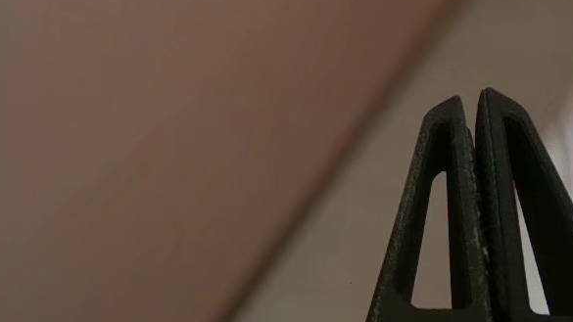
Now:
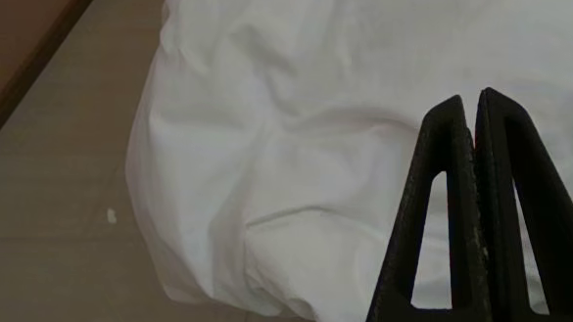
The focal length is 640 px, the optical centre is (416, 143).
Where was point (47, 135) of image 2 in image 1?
[310, 281]
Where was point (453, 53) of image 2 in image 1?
out of view
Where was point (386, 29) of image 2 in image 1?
out of view
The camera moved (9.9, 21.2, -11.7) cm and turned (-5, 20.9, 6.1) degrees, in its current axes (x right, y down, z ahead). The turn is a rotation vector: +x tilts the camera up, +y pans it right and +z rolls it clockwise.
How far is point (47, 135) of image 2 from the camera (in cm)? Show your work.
Same point in image 1: (310, 281)
Lens distortion: small
Without the rotation = (310, 281) rotated by (5, -20.9, -6.1) degrees = (62, 263)
Shift in y = 263 − 135 = 128 px
Pixels from centre = 263 − 143 = 120 px
Depth = (focal length × move down − pixels from centre × move ahead) ÷ shift = (640 × 21.2 − 120 × (-11.7)) ÷ 128 = (13568 − (-1404)) ÷ 128 = 14972 ÷ 128 = 117.0 cm
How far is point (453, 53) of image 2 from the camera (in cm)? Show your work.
Same point in image 1: out of view, so can't triangulate
Depth by eye ≈ 35.8 cm
